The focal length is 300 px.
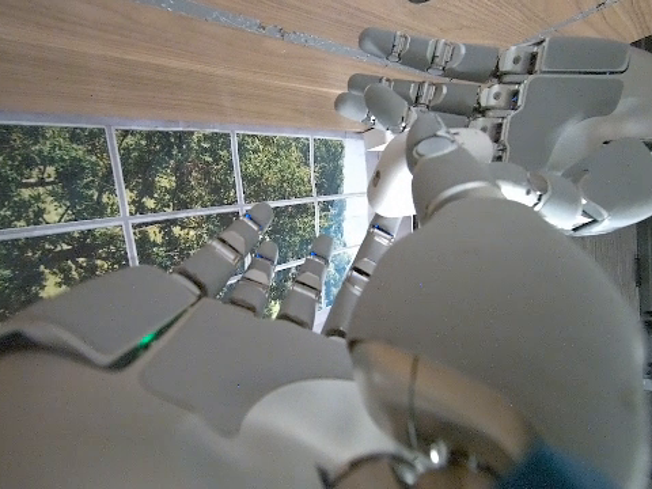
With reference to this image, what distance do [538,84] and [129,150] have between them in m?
0.499

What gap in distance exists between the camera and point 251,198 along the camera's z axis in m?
0.587

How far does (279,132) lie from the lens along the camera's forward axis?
24.51 inches

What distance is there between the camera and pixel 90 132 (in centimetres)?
41.7

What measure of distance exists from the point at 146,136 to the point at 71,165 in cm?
10.7

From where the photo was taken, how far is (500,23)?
392 millimetres

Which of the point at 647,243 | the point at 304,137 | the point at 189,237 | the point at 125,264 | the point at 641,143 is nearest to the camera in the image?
the point at 641,143

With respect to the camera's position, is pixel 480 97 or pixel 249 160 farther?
pixel 249 160

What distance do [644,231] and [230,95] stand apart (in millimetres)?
1780

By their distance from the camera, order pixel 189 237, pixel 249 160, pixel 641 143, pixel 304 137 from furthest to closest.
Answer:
pixel 304 137 → pixel 249 160 → pixel 189 237 → pixel 641 143

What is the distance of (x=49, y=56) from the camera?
0.283 metres

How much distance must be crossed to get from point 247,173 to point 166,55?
26.9 centimetres

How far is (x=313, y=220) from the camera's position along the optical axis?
0.697 meters

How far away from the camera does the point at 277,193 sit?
62.8 cm

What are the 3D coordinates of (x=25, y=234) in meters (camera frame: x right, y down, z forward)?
(-0.391, -0.012, 0.371)

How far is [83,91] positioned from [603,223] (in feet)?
1.645

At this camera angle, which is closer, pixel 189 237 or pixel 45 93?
pixel 45 93

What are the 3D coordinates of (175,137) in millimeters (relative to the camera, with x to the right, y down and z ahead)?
(-248, -162, 490)

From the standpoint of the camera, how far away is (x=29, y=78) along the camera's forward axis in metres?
0.307

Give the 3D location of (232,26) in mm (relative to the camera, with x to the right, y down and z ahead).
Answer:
(-92, -196, 297)

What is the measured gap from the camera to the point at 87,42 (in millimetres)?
278

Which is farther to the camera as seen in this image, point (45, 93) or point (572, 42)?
point (45, 93)

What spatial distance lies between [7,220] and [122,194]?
0.432 ft
